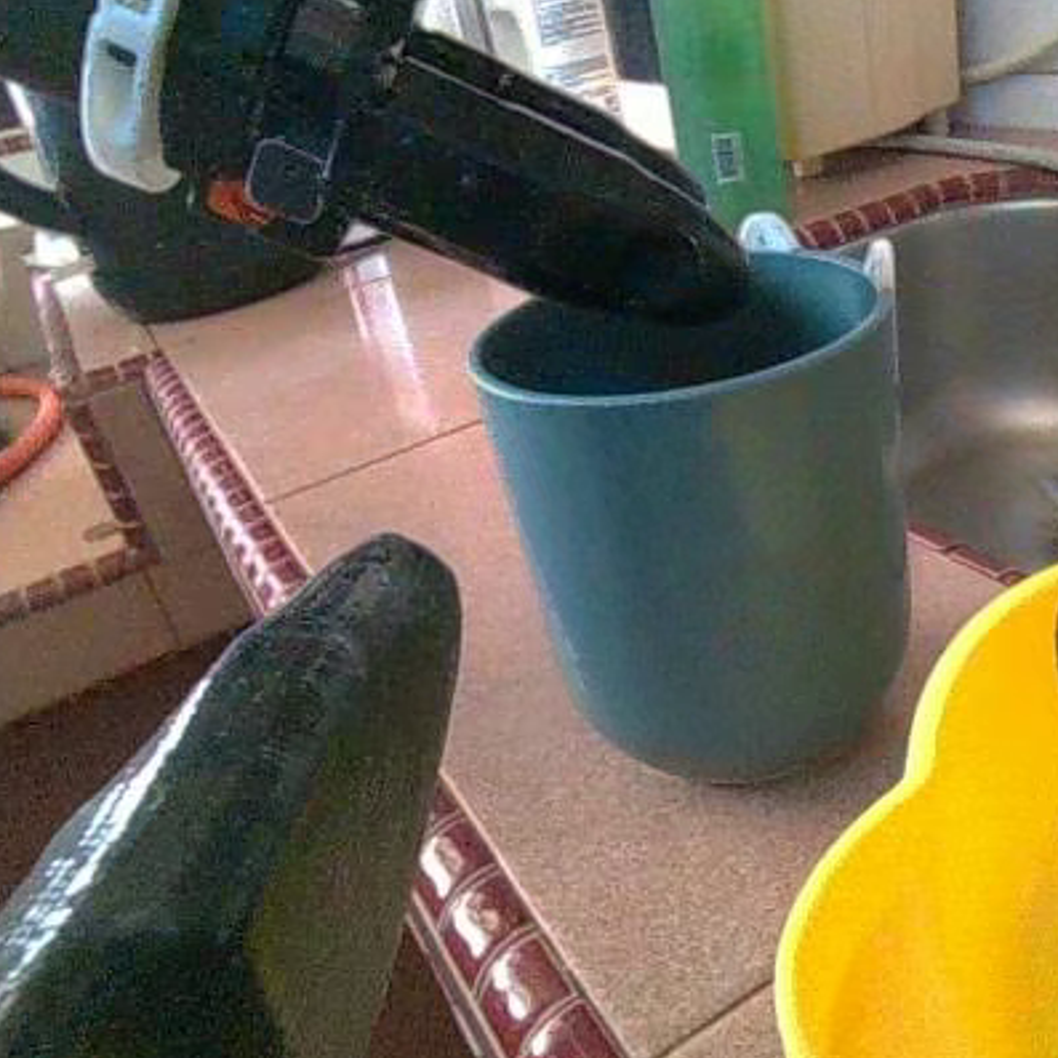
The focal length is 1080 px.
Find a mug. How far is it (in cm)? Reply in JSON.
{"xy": [699, 475], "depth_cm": 17.8}
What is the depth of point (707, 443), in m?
0.18
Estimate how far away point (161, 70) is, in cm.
17.7
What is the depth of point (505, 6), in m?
0.87
